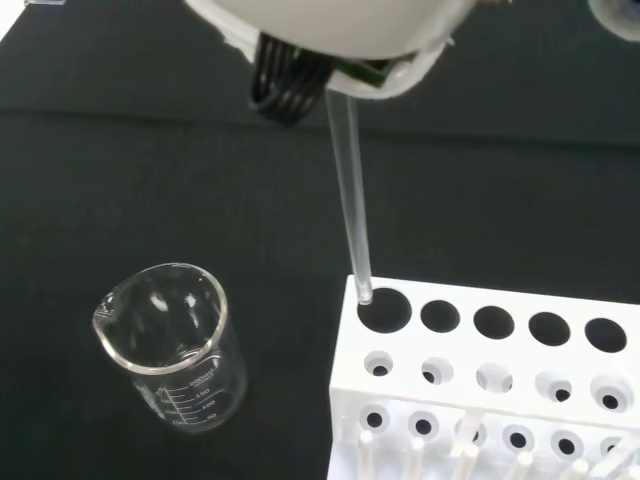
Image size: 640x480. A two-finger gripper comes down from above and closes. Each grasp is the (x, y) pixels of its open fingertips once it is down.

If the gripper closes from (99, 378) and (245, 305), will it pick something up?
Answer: Yes

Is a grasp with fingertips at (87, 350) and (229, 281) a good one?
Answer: Yes

